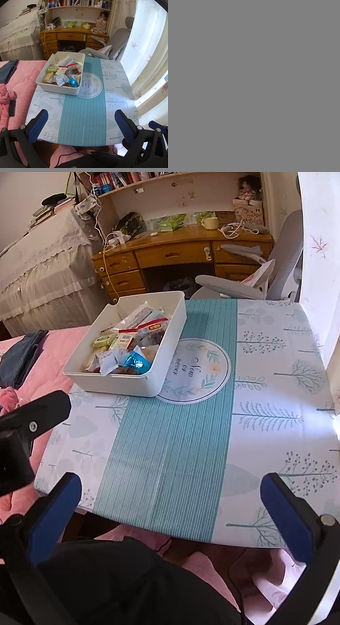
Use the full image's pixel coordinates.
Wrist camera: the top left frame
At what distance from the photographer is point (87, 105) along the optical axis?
417mm

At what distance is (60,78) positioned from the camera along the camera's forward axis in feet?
1.238

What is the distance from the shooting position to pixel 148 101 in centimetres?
33.2

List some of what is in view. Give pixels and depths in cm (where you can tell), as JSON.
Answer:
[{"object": "table", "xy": [117, 90], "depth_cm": 49.9}, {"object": "pink blanket", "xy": [26, 77], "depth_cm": 65.2}, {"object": "wooden desk", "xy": [70, 37], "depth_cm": 113.5}, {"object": "white rectangular bin", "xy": [60, 89], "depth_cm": 39.8}, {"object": "round printed emblem", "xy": [91, 86], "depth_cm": 49.7}, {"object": "folded dark garment", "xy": [7, 72]}]

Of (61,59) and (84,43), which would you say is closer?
(61,59)

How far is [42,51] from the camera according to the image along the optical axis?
1416 mm

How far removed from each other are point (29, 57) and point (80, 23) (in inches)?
50.06

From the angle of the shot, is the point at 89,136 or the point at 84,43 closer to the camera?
the point at 89,136

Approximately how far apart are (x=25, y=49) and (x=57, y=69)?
1.367 m

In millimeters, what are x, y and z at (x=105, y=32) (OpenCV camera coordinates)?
(358, -863, 1094)

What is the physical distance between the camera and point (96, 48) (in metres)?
1.250

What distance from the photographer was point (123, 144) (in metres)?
0.087

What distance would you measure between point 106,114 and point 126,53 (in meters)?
0.544

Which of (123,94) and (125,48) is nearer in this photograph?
(123,94)

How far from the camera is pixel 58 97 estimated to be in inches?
16.99

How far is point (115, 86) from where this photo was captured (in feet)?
1.706

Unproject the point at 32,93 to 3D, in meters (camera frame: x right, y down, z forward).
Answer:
(-0.450, 0.077, 0.595)

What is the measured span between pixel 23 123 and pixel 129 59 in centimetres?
100.8
